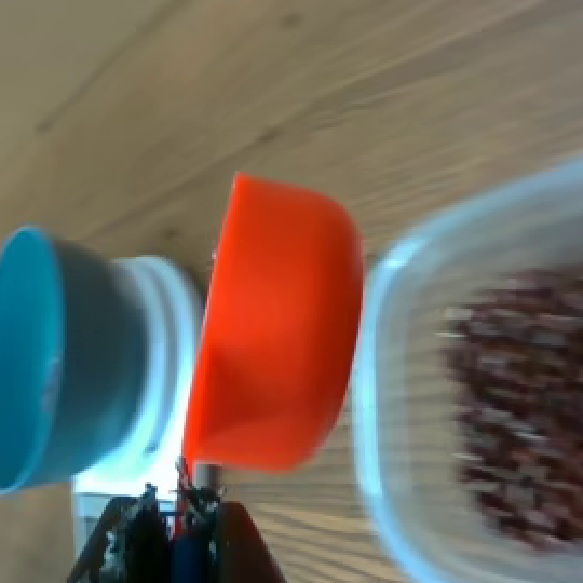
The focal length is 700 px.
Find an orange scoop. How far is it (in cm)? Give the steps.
Position in the image: (279, 329)
Endpoints: (255, 467), (304, 188)
Size in the image = √((304 - 255)² + (467 - 188)²) = 283 px
Real size ≈ 5.6 cm
Distance from the camera = focal length · real size / size in the image = 700 · 5.6 / 283 = 13.9 cm
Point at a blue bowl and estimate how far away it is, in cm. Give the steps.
Position in the image: (78, 383)
Endpoints: (58, 240), (58, 480)
Size in the image = 480 - 240 = 240 px
Real size ≈ 14.0 cm
Distance from the camera = focal length · real size / size in the image = 700 · 14.0 / 240 = 40.8 cm
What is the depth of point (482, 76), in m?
0.30
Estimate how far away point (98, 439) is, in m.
0.41
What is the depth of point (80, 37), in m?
0.62
